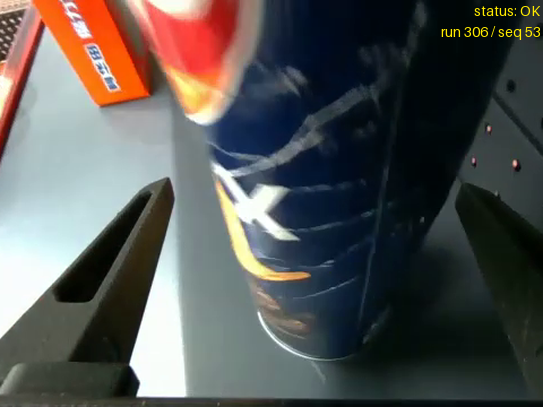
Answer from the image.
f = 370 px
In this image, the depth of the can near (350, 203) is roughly 6.3 cm.
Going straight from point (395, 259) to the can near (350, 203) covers 3.3 cm.
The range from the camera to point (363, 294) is 9.9 cm.
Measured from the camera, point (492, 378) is 15.0 cm away.
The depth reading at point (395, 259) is 8.8 cm.
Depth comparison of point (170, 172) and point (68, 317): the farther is point (170, 172).
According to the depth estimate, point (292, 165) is 5.5 cm from the camera.
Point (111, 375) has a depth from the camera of 6.2 cm.
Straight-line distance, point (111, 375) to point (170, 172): 19.5 cm.
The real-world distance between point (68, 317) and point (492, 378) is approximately 16.0 cm.
